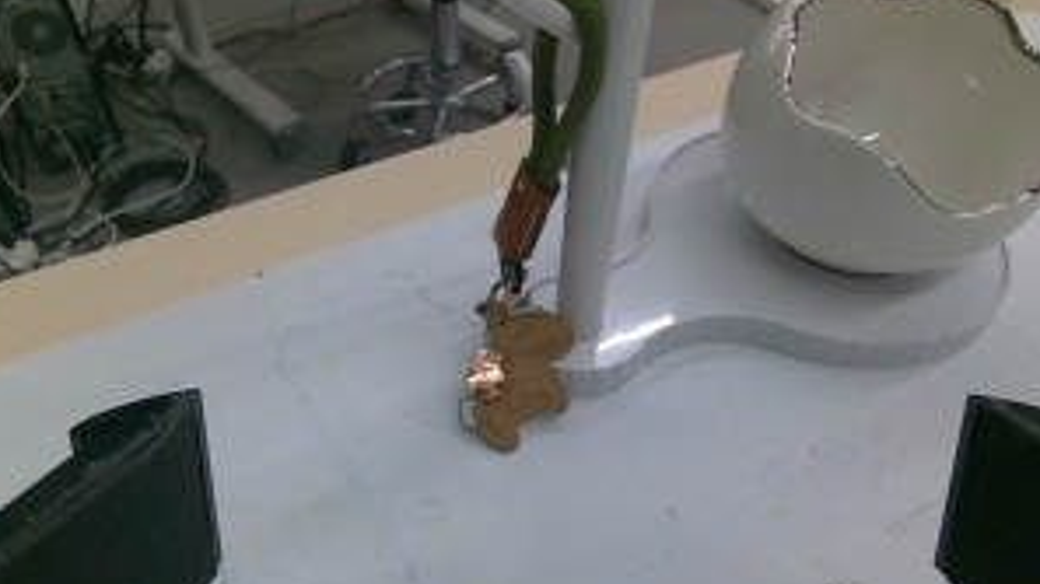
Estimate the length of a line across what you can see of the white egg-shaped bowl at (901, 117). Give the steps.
Physical span ≈ 12.1 cm
Edge pixels: (765, 29), (1020, 220)
Span in the image = √((1020 − 765)² + (220 − 29)²) = 319 px
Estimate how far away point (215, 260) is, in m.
0.379
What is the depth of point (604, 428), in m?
0.293
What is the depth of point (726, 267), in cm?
33.8
